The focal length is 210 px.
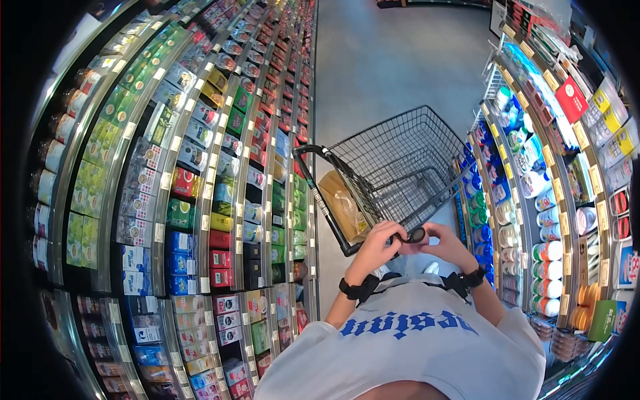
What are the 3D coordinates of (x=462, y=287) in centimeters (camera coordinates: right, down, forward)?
(30.2, 19.4, 38.4)

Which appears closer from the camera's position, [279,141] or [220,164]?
[220,164]

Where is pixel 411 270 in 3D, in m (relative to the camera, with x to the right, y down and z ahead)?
(0.577, 0.487, 1.396)

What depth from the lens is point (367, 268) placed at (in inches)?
16.27

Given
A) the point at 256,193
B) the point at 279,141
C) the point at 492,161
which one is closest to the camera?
the point at 492,161

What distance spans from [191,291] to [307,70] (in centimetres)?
239.1

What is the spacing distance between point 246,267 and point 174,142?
0.69 metres

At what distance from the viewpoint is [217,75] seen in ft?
2.67

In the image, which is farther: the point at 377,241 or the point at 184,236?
the point at 184,236

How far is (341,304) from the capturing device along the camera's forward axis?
1.378ft

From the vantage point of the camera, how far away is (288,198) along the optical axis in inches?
56.55

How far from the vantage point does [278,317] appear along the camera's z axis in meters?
1.11

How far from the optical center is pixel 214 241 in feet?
2.54

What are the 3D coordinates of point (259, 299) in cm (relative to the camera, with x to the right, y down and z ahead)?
(-41.5, 52.5, 99.0)

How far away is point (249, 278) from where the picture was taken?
956mm

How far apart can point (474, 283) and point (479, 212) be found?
837mm

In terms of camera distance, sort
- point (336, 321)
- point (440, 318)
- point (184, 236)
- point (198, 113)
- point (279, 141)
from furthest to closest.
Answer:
1. point (279, 141)
2. point (198, 113)
3. point (184, 236)
4. point (336, 321)
5. point (440, 318)

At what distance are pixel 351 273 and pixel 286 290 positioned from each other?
993mm

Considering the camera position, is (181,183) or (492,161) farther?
(492,161)

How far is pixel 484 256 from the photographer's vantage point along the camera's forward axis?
3.117 ft

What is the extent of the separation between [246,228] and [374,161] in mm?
742

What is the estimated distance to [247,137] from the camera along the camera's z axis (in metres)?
1.05

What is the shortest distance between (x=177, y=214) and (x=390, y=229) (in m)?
0.74
